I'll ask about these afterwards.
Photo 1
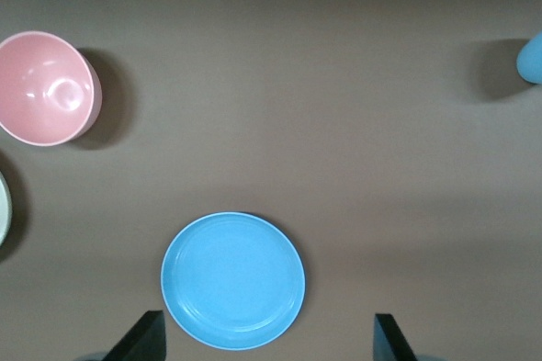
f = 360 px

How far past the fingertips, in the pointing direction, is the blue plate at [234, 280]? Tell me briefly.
33.5 cm more.
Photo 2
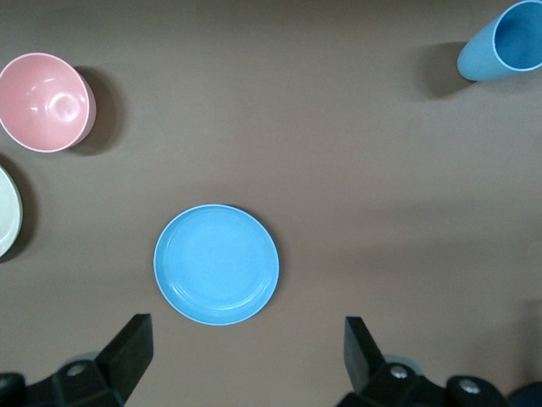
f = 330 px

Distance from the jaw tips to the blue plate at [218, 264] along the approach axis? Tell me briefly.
Approximately 36.8 cm.
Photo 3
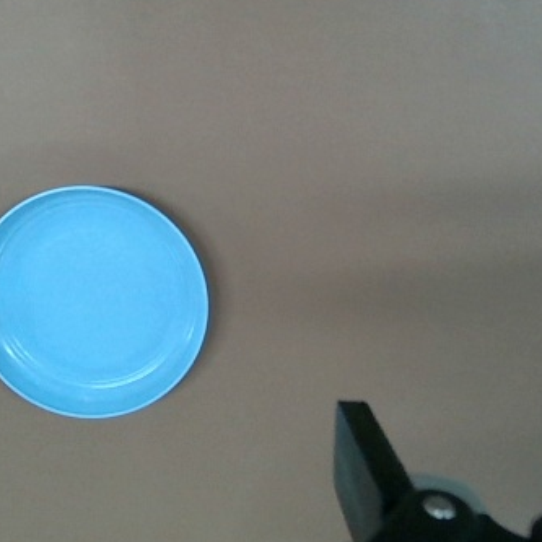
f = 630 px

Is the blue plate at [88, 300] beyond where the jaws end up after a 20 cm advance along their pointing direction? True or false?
True
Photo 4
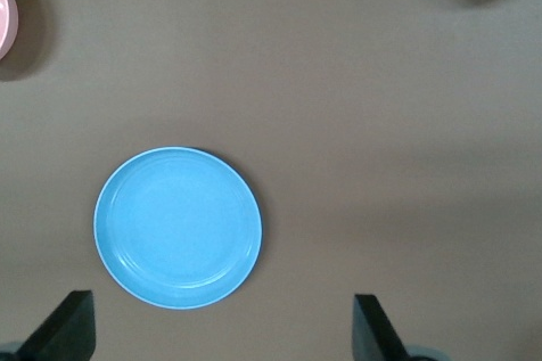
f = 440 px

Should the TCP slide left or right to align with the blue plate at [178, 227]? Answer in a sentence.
Pretty sure it's left.
